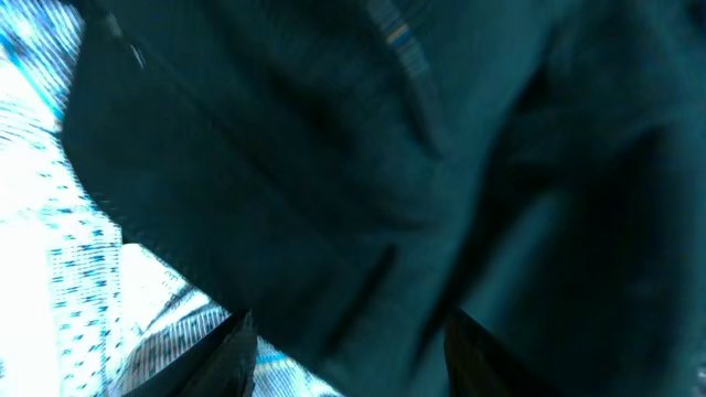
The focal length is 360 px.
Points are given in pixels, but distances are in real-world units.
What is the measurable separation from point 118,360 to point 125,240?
0.180 feet

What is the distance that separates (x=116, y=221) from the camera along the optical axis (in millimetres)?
145

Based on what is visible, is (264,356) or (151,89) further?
(264,356)

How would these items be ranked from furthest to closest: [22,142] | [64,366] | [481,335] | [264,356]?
[264,356] > [64,366] > [22,142] > [481,335]

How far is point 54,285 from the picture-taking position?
0.14 metres

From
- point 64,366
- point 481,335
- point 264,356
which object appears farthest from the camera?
point 264,356

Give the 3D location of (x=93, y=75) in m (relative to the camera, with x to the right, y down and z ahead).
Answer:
(-0.097, -0.046, 0.132)

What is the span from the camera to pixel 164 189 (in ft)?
0.49

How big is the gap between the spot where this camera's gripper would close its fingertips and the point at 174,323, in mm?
108

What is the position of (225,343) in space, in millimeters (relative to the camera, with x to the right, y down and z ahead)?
(-26, 29, 73)

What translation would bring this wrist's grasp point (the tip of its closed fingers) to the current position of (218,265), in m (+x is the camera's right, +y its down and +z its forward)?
(-0.061, -0.003, 0.070)

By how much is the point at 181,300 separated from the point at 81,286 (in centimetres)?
3.9

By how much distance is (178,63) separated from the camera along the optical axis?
0.477 feet

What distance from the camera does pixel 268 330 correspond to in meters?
0.18

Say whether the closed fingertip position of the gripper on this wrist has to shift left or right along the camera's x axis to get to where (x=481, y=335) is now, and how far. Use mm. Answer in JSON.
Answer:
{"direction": "right", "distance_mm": 28}

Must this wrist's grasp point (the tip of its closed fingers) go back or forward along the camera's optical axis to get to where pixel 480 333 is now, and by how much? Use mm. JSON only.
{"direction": "back", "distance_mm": 18}

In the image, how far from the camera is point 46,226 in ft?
0.45

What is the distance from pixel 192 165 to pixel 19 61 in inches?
2.57

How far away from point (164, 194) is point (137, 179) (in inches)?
0.47

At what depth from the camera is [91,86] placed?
0.13 meters

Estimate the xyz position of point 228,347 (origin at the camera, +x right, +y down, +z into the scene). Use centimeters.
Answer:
(-2.6, 3.1, 7.4)

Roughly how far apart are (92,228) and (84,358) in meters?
0.06

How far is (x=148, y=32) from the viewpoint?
137mm

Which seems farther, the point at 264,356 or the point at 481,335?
the point at 264,356

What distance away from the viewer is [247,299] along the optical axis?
0.574 feet

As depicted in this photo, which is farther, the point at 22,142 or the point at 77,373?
the point at 77,373
